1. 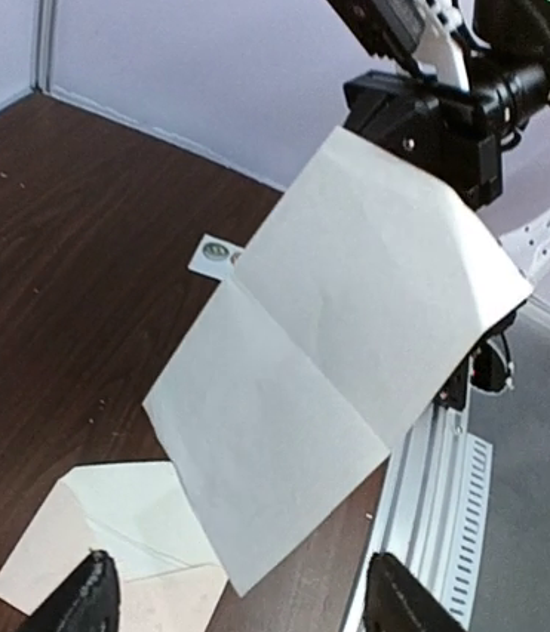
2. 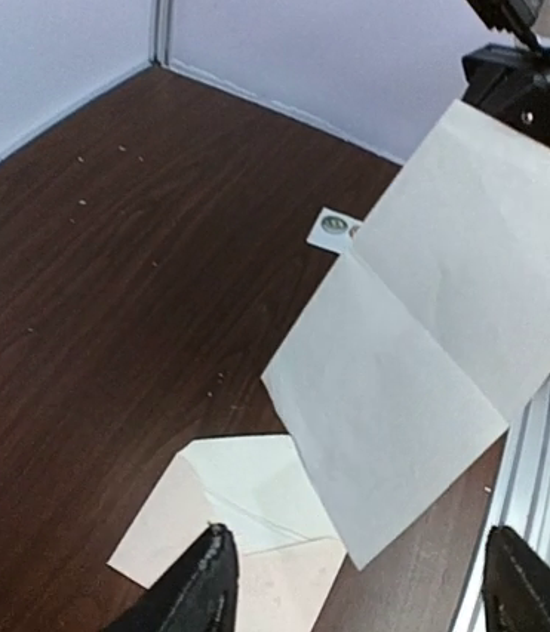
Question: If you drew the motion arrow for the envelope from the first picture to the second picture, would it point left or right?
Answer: Right

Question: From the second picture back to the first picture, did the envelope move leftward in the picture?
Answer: Yes

